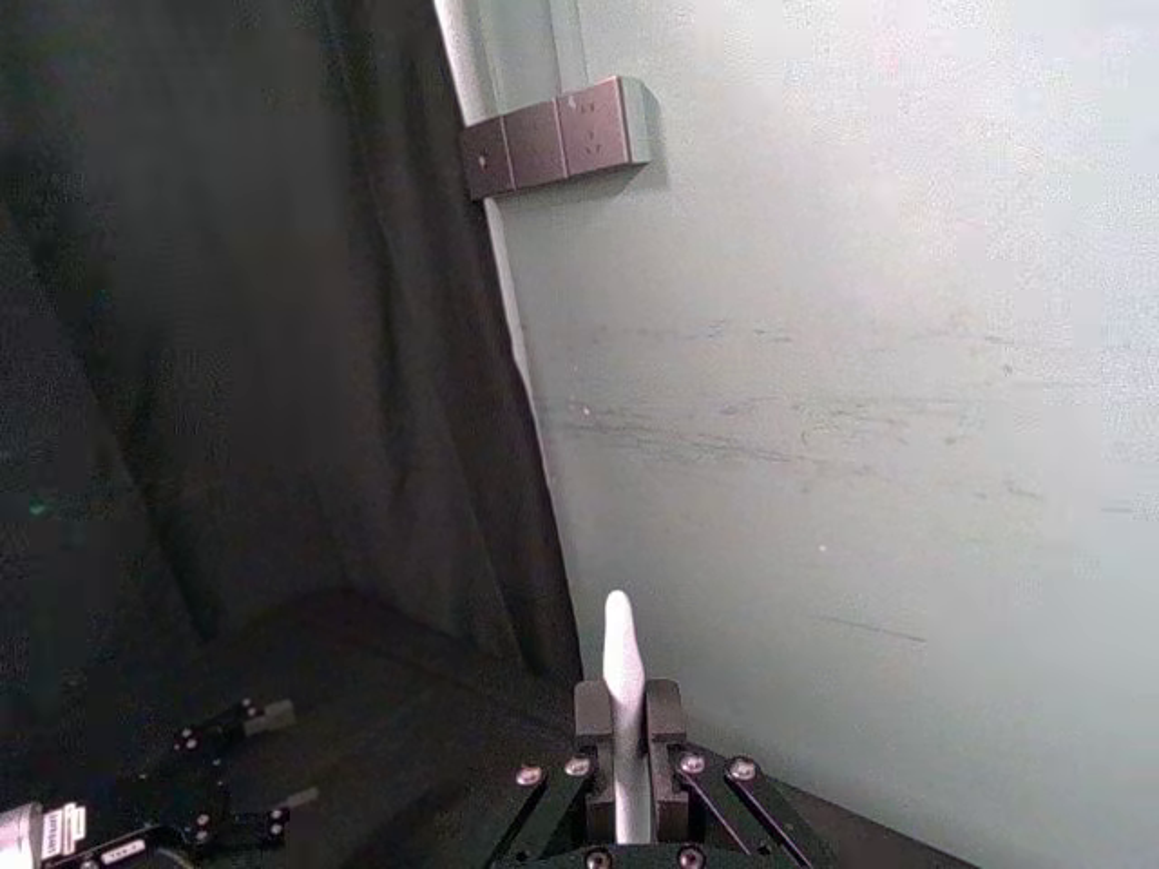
Distance of the handle near (625, 726) from the lens, in cm? Roughly is fine.
Answer: 15
Quick check: width of the wall socket strip near (553, 136), in cm? Roughly is fine.
Answer: 9
Need depth of the wall socket strip near (553, 136) from the camera. Give it in cm. Roughly is fine.
Answer: 80
